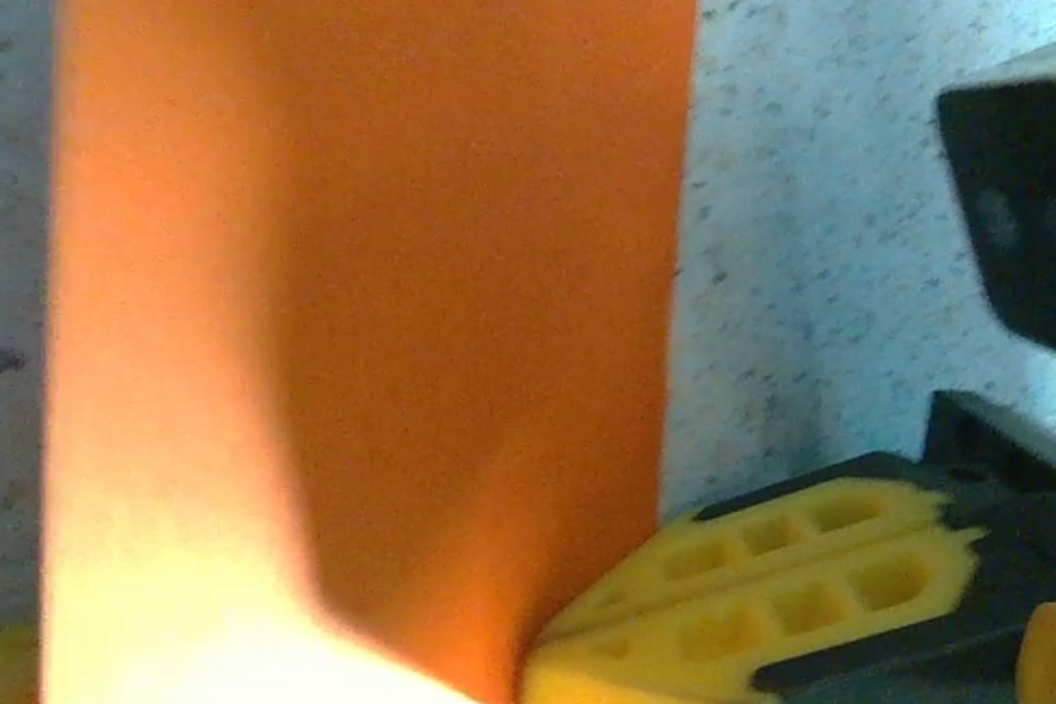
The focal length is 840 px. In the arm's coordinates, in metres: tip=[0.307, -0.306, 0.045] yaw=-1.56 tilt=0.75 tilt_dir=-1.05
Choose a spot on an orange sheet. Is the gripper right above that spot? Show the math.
Orange sheet: at (372, 59)
Going straight down, the gripper lands at: (478, 568)
Gap right in the picture ≈ -0.014 m
Gap up in the picture ≈ 0.065 m
Picture right, in the arm's axes = (cos(yaw), sin(yaw)) = (cos(-1.56), sin(-1.56)) = (0.011, -1.000)
Picture up, in the arm's axes = (-sin(yaw), cos(yaw)) = (1.000, 0.011)
Move = gap right * picture right + gap up * picture up = -0.014 * (0.011, -1.000) + 0.065 * (1.000, 0.011) = (0.065, 0.015) m
New position = tip + move = (0.307, -0.306) + (0.065, 0.015) = (0.372, -0.291) m
Distance to move = sqrt(0.065^2 + 0.015^2) = 0.067 m
Lined up (within 0.02 m)? 0.067 >= 0.02, so no
